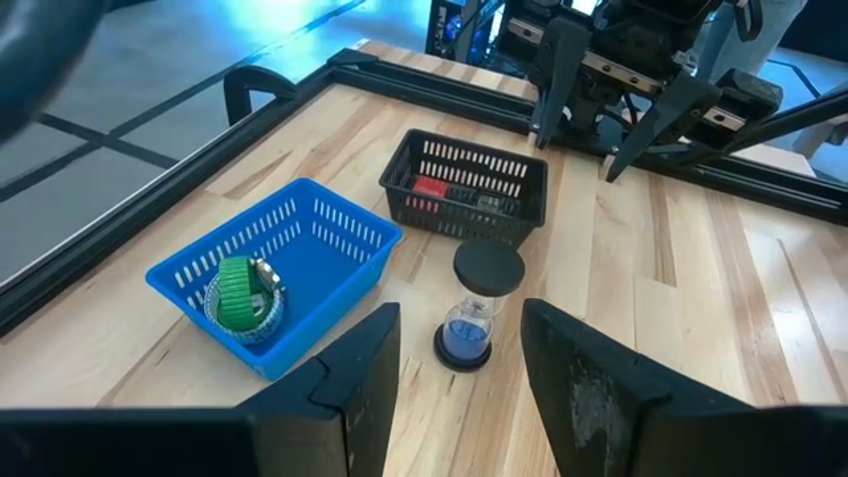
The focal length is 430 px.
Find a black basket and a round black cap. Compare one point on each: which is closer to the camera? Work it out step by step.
Black basket: pixel (496, 187), depth ≈ 48.1 cm
Round black cap: pixel (486, 260), depth ≈ 27.6 cm
Comparison: 27.6 < 48.1
Closer to the camera: round black cap
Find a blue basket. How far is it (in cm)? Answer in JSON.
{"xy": [325, 243], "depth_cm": 39.8}
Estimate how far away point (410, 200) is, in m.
0.401
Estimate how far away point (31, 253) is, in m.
1.350
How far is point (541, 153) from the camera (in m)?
0.574
